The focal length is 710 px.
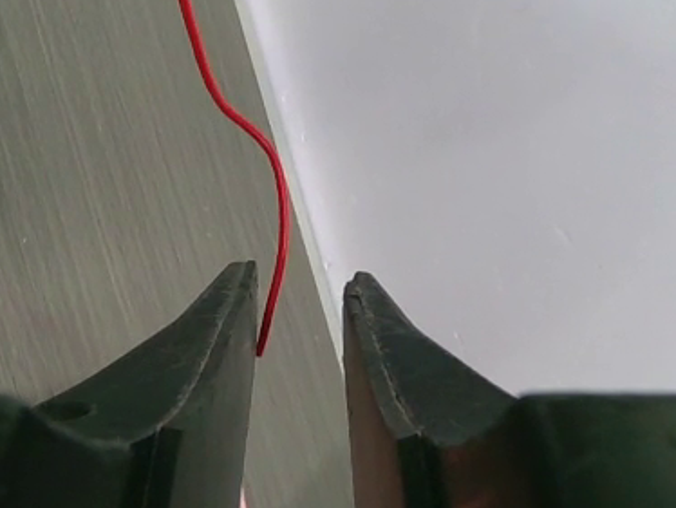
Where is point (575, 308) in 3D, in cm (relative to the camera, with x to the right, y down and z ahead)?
(18.4, 4.1, 56.1)

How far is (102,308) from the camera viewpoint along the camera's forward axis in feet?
1.505

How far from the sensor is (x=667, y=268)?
51.8 cm

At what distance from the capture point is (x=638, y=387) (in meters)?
0.550

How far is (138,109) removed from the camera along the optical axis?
0.512 m

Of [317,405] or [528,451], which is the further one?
[317,405]

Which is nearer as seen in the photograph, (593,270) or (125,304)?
(125,304)

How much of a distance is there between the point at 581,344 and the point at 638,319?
0.049m

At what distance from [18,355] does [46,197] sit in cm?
9.9

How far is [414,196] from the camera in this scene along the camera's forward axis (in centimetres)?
61.5

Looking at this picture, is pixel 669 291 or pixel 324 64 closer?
pixel 669 291

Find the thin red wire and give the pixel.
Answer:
(203, 71)

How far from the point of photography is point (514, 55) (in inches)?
21.25

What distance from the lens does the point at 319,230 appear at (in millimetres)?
673

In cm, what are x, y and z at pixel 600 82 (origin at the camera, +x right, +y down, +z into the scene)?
(19.1, -12.5, 51.1)

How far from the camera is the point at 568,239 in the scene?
21.71 inches

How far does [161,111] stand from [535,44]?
0.289 metres
